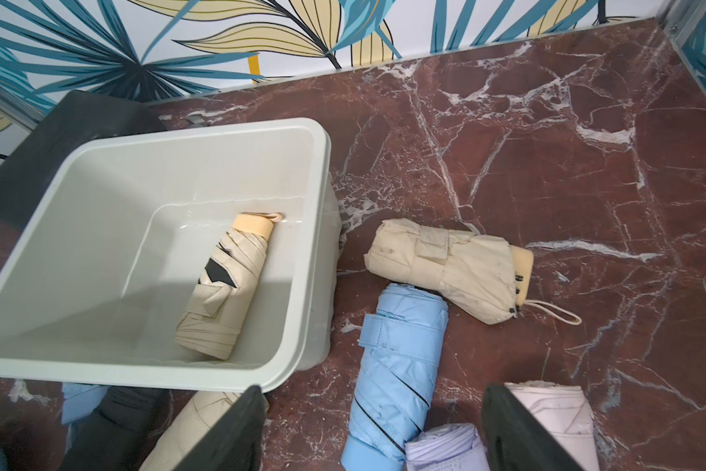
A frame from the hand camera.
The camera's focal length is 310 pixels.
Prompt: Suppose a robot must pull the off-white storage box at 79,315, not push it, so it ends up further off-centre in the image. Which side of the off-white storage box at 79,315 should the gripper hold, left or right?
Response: left

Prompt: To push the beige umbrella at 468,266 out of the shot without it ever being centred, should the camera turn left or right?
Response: left

